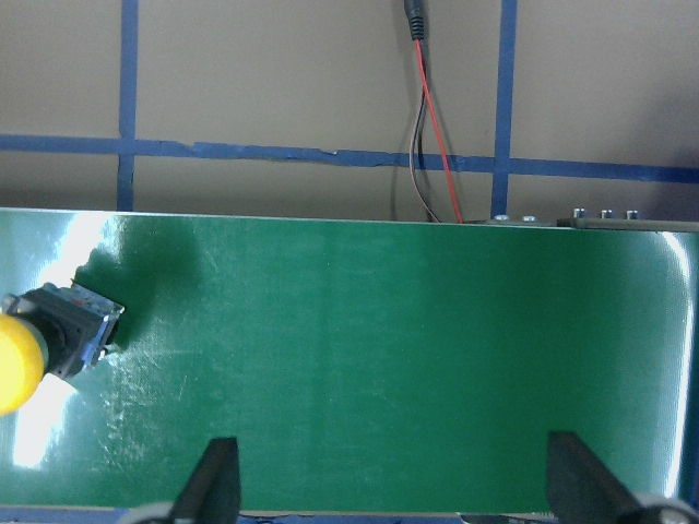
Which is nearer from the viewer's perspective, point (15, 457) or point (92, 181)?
point (15, 457)

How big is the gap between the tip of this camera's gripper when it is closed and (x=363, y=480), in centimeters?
11.4

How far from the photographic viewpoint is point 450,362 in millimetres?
260

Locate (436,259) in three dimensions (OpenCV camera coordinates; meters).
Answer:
(0.043, -0.001, 0.257)

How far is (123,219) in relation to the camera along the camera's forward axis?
25.0cm

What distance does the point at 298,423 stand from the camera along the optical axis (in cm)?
25.8

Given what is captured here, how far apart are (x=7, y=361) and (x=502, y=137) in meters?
0.288

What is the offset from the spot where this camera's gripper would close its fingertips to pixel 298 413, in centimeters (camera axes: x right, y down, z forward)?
(-3.9, 1.9, 9.8)

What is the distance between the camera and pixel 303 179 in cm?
32.1

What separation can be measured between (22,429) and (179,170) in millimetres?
166

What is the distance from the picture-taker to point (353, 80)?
0.318 m

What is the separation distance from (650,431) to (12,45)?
430 millimetres

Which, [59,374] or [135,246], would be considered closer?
[59,374]

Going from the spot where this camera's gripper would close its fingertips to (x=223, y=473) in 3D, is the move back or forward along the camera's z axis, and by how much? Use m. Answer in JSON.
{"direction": "back", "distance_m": 0.030}

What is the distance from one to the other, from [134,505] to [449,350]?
0.583 ft

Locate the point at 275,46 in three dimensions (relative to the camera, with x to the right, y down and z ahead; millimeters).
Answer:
(-47, -134, 315)

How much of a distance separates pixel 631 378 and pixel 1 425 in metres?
0.322

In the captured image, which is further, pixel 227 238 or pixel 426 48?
pixel 426 48

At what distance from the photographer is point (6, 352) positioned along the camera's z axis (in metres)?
0.193

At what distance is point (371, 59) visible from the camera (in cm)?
31.8

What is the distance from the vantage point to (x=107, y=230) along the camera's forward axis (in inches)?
9.85

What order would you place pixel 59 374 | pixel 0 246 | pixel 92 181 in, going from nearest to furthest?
pixel 59 374 < pixel 0 246 < pixel 92 181

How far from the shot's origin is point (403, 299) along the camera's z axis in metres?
0.258

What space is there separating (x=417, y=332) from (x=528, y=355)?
5.8cm

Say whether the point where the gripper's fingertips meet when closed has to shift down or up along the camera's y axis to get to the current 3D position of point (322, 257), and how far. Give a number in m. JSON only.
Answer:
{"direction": "up", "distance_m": 0.060}

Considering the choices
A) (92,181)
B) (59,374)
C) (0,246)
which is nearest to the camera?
(59,374)

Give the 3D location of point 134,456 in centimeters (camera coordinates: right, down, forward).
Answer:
(-10.9, 9.8, 25.6)
